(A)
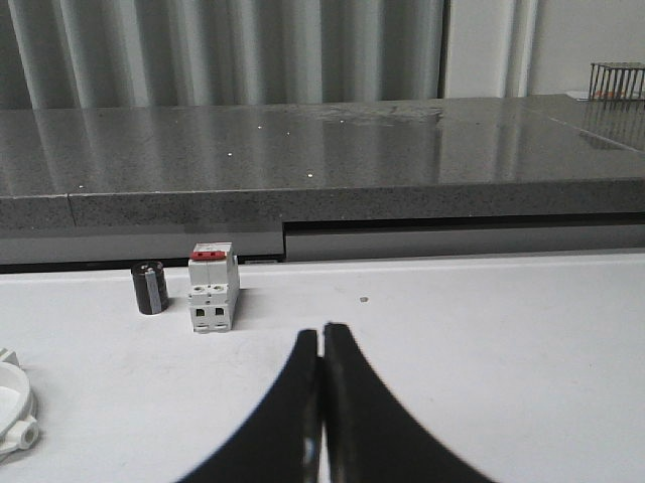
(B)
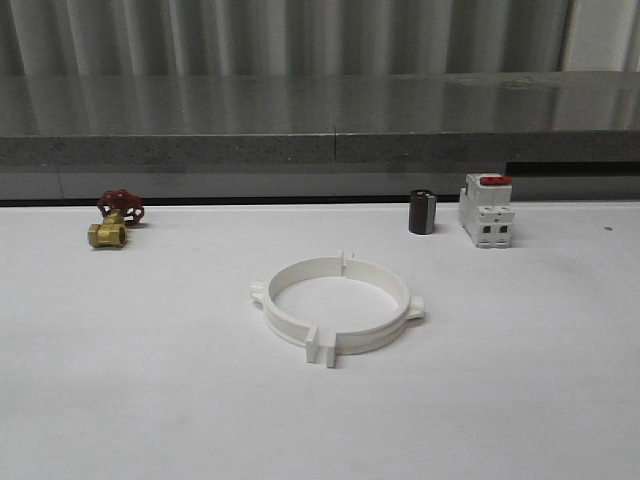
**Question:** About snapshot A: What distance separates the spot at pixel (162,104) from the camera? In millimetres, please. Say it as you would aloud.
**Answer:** one thousand one hundred thirty-four millimetres

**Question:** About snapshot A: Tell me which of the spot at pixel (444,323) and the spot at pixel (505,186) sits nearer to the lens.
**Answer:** the spot at pixel (444,323)

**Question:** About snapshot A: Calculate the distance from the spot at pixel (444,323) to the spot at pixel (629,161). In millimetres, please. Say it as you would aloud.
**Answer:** three hundred thirty-four millimetres

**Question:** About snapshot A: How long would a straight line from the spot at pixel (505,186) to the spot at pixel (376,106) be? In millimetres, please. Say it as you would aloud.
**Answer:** five hundred seventeen millimetres

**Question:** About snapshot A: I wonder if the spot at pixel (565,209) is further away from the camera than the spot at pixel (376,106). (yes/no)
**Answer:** no

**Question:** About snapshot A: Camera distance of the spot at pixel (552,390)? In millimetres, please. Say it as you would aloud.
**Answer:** three hundred eighty-two millimetres

